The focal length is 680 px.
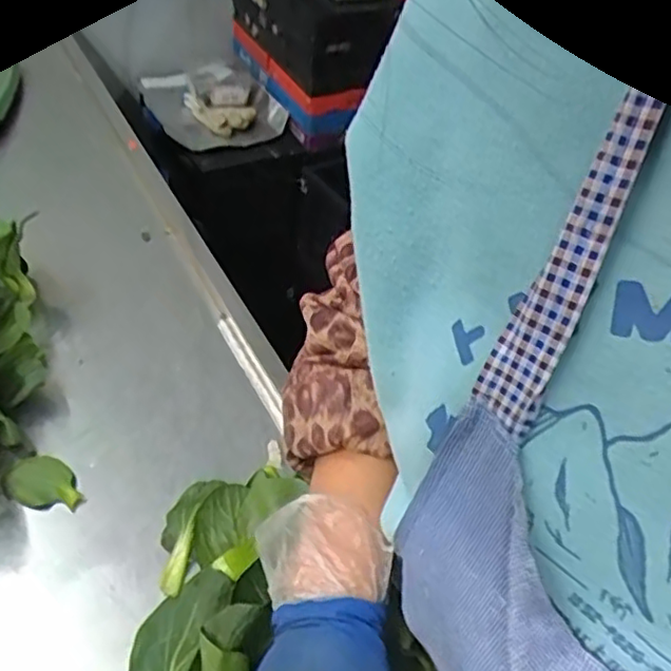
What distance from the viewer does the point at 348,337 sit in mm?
411

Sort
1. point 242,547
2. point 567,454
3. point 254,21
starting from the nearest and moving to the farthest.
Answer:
point 567,454
point 242,547
point 254,21

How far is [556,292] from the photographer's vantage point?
0.220 meters

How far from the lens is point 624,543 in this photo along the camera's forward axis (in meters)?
0.216

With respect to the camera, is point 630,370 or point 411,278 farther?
point 411,278

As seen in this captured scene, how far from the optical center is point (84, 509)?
0.511m

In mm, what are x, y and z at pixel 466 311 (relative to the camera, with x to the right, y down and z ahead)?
(50, -9, 258)

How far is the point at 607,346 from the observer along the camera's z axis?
0.708 ft

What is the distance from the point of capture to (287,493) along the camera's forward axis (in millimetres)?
495

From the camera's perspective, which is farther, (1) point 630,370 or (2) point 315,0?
(2) point 315,0

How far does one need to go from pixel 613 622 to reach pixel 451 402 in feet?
0.306

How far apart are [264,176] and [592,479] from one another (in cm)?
126.0

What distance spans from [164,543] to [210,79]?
1.040 m

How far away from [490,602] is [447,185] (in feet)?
0.524

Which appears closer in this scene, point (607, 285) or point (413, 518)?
point (607, 285)

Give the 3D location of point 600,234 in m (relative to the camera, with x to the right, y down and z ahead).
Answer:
(0.081, -0.031, 0.208)

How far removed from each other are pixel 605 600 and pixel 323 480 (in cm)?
20.2

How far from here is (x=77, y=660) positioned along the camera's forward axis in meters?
0.440

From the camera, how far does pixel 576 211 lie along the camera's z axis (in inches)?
8.25

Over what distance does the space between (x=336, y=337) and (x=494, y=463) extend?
180 millimetres

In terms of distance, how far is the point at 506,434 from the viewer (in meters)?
0.242

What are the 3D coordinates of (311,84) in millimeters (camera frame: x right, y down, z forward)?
(-40, -421, 1147)

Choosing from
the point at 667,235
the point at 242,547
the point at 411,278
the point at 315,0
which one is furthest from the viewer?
the point at 315,0
